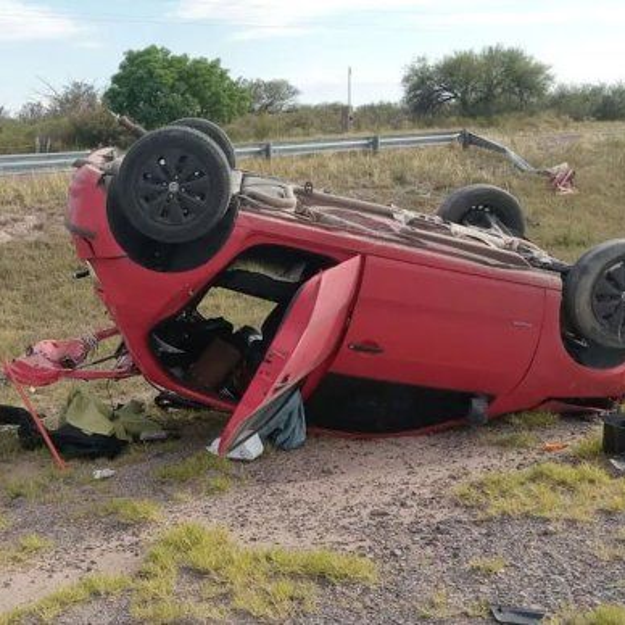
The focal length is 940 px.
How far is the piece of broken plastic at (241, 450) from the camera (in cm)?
528.5
